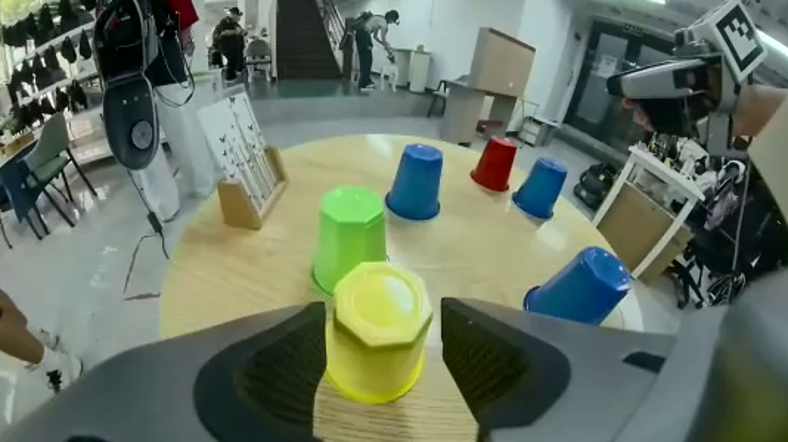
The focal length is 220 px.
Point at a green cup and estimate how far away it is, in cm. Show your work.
Location: (348, 237)
Edge pixels: (319, 240), (385, 240)
Span in the image = 385 - 319 = 66 px
Actual span ~ 4.8 cm
Depth = focal length * actual span / span in the image = 220 * 4.8 / 66 = 16.0 cm
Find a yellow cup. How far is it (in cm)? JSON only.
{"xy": [379, 330], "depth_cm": 8.2}
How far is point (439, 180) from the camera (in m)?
0.257
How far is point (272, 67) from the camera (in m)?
3.333
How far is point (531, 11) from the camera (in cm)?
204.8
